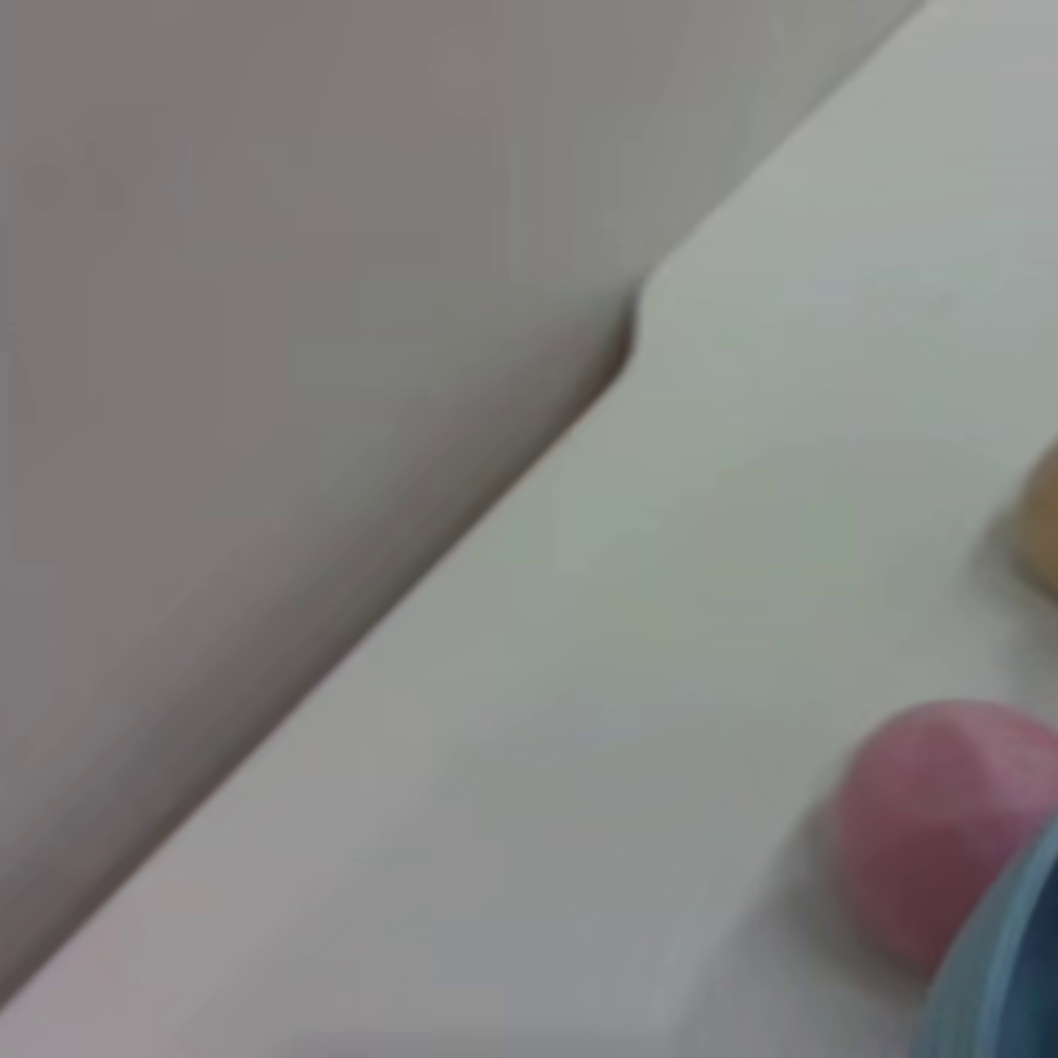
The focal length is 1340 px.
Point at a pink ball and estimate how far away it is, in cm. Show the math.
Location: (953, 787)
Edges: (853, 913), (1013, 711)
Size in the image = √((1013 − 853)² + (913 − 711)²) = 258 px
True size ≈ 6.0 cm
Depth = focal length × true size ÷ size in the image = 1340 × 6.0 ÷ 258 = 31.2 cm
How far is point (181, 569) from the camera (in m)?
0.361
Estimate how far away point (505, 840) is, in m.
0.349
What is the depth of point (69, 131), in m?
0.278
